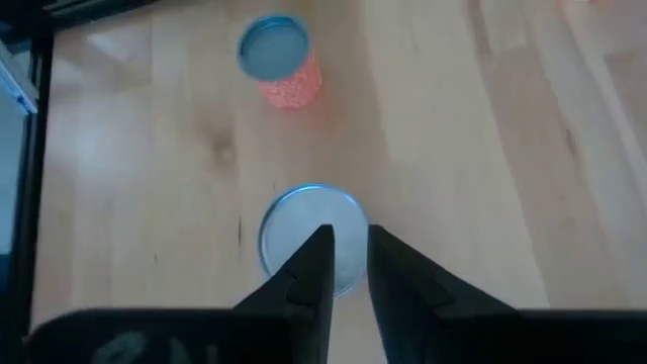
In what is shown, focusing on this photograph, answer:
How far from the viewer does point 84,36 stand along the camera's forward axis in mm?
398

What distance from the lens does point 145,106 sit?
1.168 ft

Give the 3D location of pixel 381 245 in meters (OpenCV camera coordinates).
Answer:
(0.016, 0.017, 0.088)

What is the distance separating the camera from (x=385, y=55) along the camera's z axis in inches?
12.17

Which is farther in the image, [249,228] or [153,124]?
[153,124]

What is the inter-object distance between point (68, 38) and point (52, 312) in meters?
0.322

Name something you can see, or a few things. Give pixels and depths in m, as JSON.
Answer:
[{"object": "white can", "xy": [299, 216], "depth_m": 0.198}]

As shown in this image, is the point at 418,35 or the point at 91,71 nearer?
the point at 418,35

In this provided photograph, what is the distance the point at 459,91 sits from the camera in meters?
0.287

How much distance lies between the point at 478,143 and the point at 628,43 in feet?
0.470

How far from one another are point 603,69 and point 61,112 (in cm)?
54.9

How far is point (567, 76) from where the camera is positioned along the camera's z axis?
27.0cm

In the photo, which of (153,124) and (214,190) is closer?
(214,190)

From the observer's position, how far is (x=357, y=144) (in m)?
0.296

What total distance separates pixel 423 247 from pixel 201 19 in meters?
0.334

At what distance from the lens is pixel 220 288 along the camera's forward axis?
294 millimetres

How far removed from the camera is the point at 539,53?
0.279 m

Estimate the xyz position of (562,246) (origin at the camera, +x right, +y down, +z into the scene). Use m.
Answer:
(0.182, 0.050, 0.245)
